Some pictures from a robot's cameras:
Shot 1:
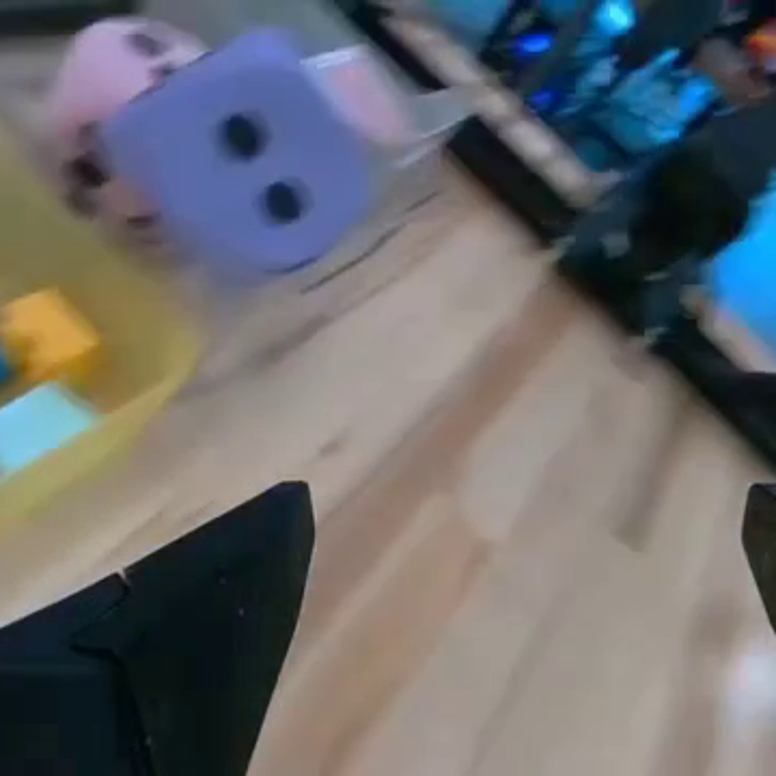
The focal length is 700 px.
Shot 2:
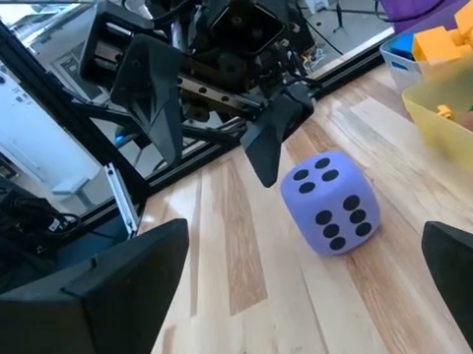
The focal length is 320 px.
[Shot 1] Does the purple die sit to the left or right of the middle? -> left
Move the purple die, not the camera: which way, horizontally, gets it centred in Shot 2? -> left
